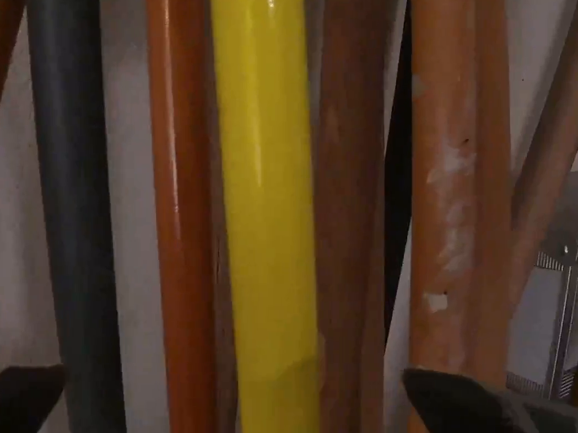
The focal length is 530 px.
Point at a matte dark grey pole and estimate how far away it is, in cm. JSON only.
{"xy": [59, 74], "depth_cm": 21.3}
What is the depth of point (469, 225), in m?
0.196
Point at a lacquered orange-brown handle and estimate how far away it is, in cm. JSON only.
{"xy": [174, 151], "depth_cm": 20.3}
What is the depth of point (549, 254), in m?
0.491
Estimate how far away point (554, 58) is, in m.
0.547
